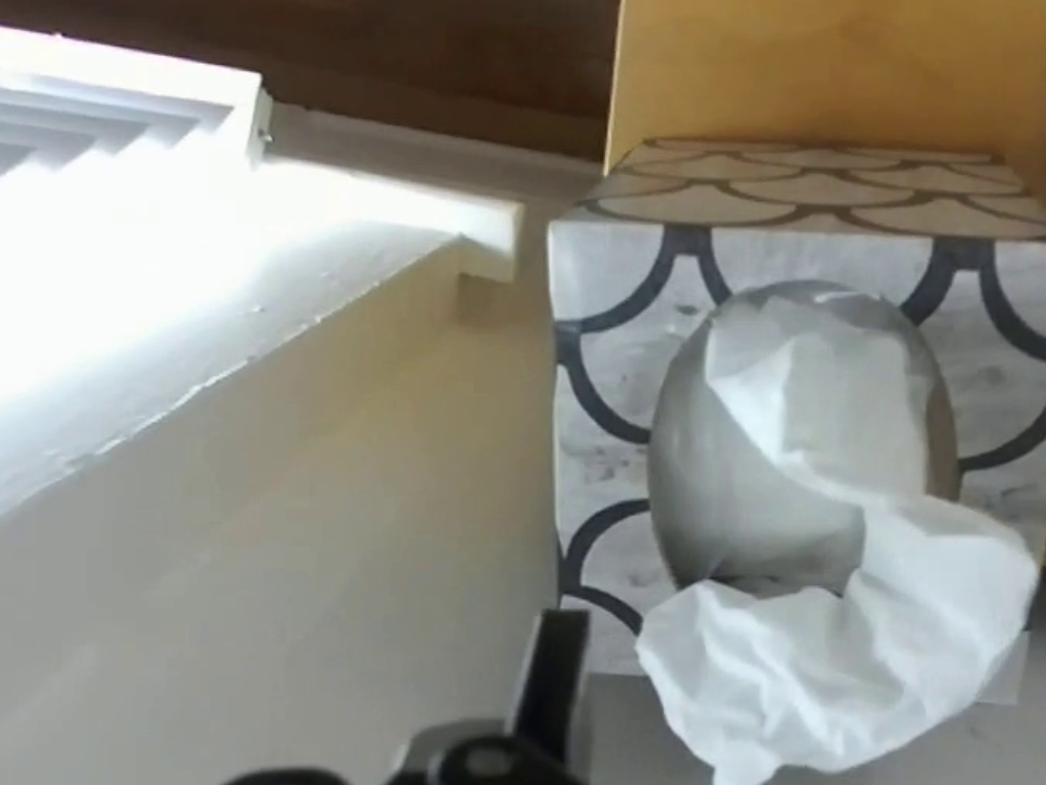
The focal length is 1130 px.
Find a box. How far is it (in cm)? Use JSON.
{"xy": [714, 219], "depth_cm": 24.1}
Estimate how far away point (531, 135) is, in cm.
111.0
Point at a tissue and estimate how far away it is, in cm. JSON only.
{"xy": [823, 652], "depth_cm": 21.4}
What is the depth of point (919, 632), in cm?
20.9
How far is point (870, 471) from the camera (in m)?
0.207
